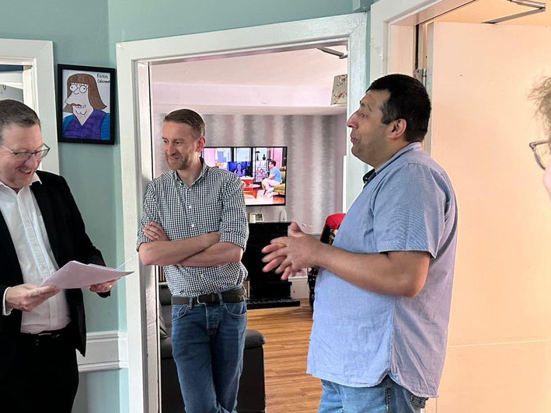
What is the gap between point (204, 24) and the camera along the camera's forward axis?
8.93 feet

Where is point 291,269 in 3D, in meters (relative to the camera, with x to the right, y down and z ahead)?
(0.04, 0.18, 1.84)

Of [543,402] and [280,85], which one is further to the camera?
[280,85]

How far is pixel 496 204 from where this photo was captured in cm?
238

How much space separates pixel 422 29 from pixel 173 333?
1.48 metres

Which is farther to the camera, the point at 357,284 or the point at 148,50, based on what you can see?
the point at 148,50

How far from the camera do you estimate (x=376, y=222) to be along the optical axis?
1717mm

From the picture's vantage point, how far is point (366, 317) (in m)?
1.72

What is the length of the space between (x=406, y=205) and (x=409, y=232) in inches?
2.8

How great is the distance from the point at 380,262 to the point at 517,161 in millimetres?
996

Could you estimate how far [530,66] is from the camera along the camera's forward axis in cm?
241

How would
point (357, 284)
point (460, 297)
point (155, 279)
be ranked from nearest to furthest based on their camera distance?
1. point (357, 284)
2. point (460, 297)
3. point (155, 279)

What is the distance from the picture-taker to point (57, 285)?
1859 millimetres

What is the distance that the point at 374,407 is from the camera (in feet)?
5.63

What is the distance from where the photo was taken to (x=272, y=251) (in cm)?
188

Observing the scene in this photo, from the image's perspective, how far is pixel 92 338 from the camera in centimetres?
278

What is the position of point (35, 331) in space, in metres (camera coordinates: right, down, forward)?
(-0.78, 0.41, 2.05)

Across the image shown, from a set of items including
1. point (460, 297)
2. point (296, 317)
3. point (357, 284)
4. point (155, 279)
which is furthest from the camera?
point (296, 317)

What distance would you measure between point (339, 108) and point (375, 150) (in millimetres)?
7113

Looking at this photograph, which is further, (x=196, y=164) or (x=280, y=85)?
(x=280, y=85)

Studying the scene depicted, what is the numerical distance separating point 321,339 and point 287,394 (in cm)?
299

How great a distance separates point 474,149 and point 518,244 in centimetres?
38

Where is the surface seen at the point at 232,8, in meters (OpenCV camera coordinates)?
(-0.18, -0.79, 2.69)
